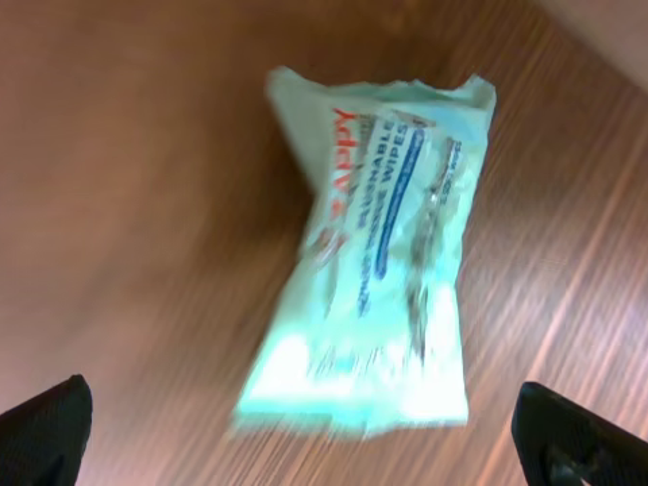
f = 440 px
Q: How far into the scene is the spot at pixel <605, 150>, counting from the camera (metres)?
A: about 0.206 m
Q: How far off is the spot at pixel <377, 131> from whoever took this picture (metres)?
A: about 0.139 m
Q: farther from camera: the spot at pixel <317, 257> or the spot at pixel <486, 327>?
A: the spot at pixel <486, 327>
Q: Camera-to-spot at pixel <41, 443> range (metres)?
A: about 0.075 m
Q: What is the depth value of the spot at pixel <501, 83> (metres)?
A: about 0.191 m
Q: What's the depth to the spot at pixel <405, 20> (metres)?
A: about 0.178 m
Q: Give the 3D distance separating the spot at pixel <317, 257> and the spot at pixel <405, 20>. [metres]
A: about 0.108 m
